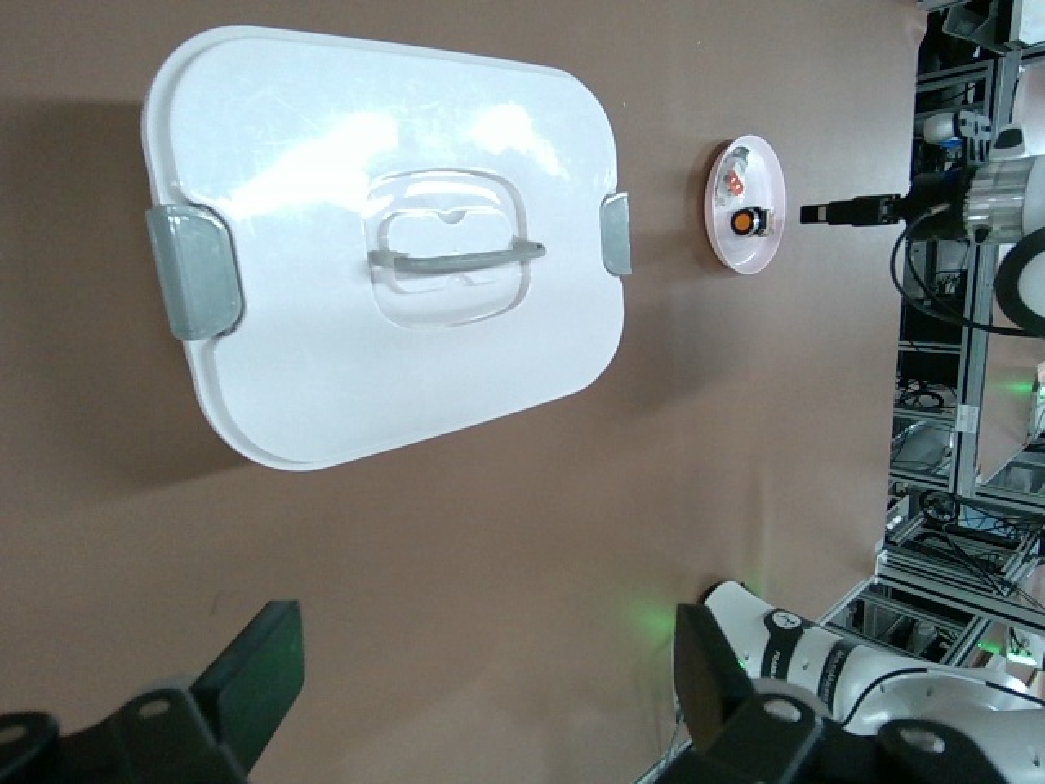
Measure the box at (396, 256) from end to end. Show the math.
Physical span ≈ 23.8 cm
Opposite edges: (349, 38), (435, 437)
Span in the image = sqrt((435 - 349)^2 + (437 - 38)^2) = 408 px
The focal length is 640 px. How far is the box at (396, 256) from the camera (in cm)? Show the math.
Depth = focal length * physical span / span in the image = 640 * 23.8 / 408 = 37.3 cm
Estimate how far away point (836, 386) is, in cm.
114.8
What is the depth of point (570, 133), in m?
0.46
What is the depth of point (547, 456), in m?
0.70
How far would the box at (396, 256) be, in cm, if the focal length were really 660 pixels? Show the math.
Depth = focal length * physical span / span in the image = 660 * 23.8 / 408 = 38.5 cm
